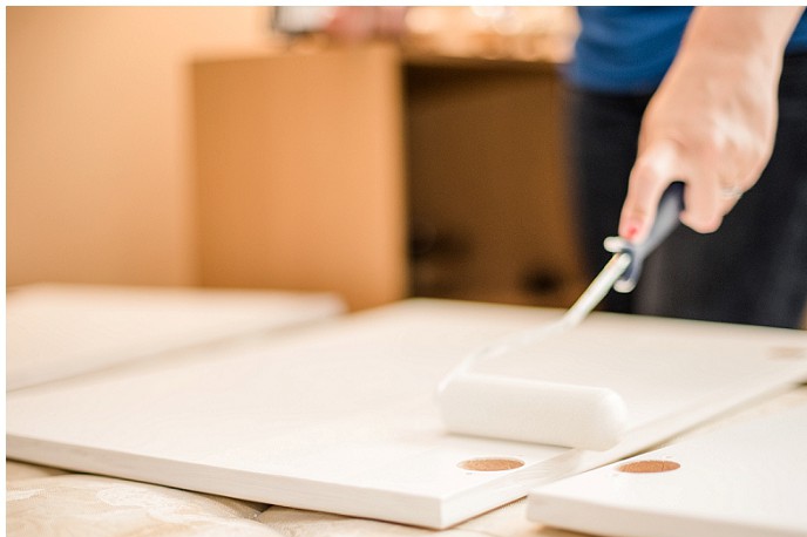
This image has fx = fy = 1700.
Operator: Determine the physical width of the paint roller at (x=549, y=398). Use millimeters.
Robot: 94 mm wide.
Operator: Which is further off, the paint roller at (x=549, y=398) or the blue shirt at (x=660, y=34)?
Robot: Farther: the blue shirt
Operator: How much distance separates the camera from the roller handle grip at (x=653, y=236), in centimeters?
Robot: Close to 123.4 cm.
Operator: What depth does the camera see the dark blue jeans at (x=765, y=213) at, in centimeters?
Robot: Roughly 157.0 cm.
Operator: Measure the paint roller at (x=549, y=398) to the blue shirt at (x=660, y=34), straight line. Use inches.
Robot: ~24.4 in
